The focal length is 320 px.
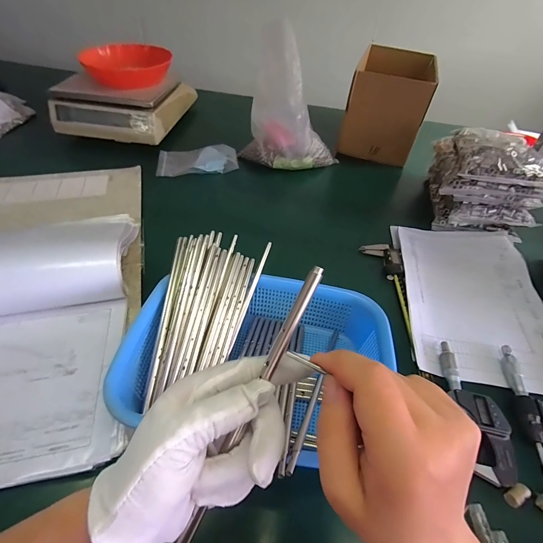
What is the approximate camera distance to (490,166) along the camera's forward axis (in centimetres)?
53.5

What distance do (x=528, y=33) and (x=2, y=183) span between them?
4.298 feet

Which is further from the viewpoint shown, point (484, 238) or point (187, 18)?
point (187, 18)

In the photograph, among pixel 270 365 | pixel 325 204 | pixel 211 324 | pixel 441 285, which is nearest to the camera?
pixel 270 365

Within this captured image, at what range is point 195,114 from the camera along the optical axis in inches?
37.17

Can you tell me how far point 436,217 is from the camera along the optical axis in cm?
62.7

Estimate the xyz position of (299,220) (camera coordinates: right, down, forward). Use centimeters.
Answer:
(7.0, -12.5, 79.3)

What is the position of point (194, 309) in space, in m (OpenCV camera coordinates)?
(-0.093, 0.046, 0.390)

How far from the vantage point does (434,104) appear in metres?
1.099

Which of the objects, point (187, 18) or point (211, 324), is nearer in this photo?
point (211, 324)

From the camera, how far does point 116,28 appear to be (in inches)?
63.22

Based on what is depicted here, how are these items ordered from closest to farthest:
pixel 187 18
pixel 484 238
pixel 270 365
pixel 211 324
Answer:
pixel 270 365
pixel 211 324
pixel 484 238
pixel 187 18

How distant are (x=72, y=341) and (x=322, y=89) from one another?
178.0cm

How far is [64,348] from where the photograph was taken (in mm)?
404

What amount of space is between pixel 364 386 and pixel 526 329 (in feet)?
1.492

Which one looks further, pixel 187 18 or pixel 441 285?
pixel 187 18

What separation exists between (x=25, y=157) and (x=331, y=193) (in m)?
0.767

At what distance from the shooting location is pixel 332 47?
162.4cm

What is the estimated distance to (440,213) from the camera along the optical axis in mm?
634

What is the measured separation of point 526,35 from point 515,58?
5.0 centimetres

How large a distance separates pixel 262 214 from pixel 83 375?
20.33 inches

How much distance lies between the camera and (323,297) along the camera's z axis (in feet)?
1.419

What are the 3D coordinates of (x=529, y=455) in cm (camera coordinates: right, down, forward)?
(27.7, 19.7, 34.7)
